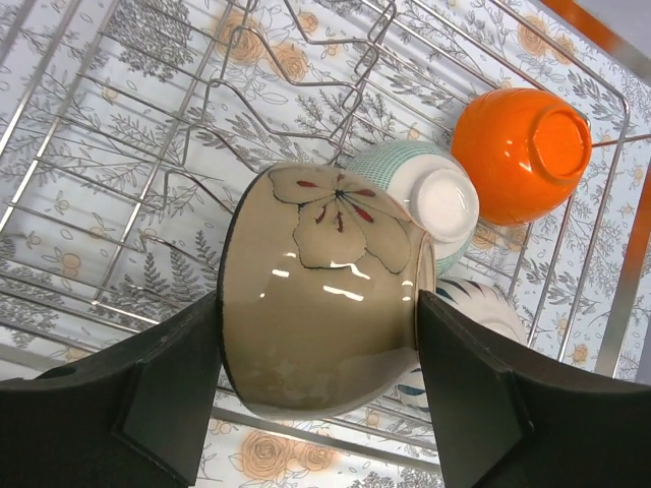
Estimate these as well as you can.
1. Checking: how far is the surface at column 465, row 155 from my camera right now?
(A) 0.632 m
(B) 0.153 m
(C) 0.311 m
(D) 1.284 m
C
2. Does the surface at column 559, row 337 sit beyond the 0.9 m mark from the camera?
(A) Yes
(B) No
B
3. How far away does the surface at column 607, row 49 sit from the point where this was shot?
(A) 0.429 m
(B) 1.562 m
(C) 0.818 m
A
